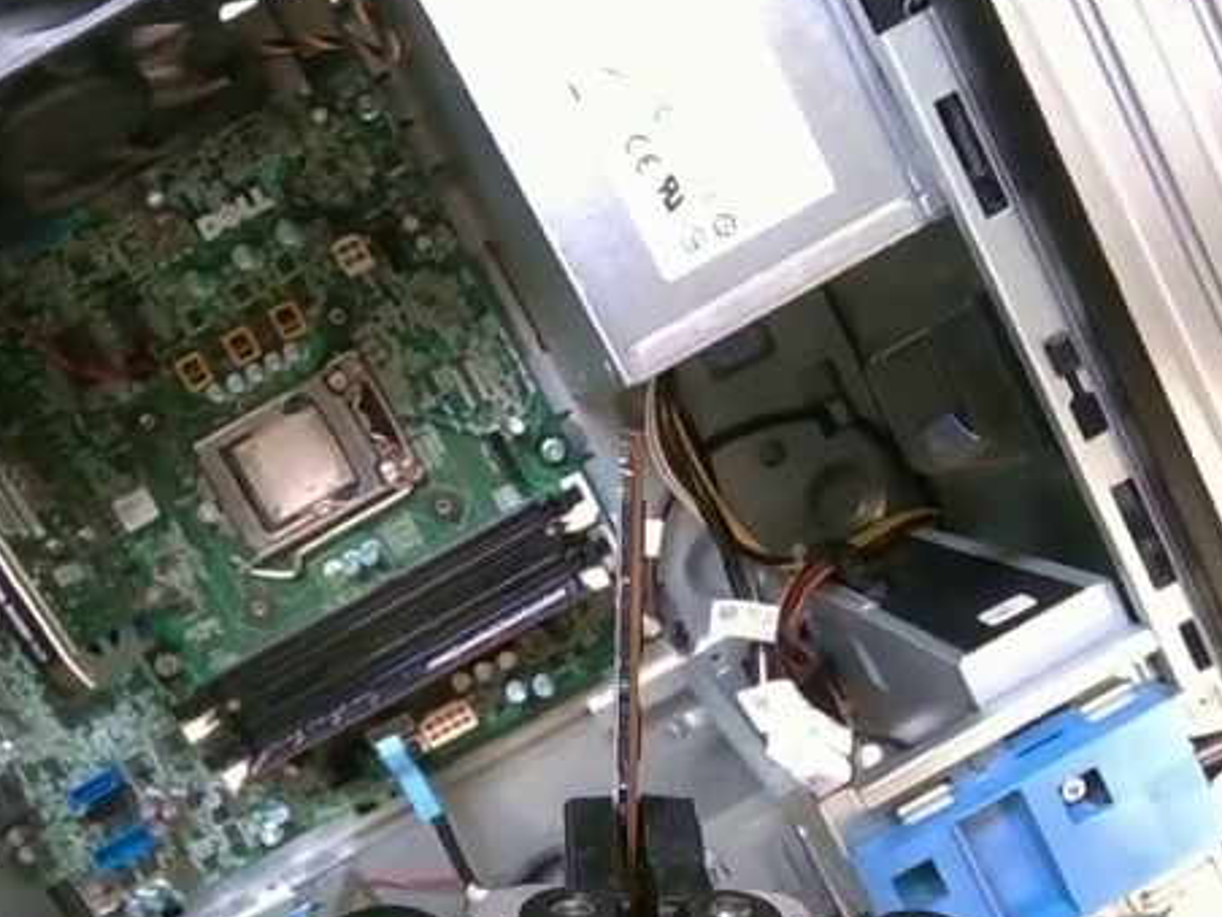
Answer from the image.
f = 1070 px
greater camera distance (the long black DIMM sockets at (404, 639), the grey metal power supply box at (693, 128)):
long black DIMM sockets
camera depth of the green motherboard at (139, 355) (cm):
36
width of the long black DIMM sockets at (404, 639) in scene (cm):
4
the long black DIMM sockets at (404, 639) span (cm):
14
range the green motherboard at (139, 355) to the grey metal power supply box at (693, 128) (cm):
22
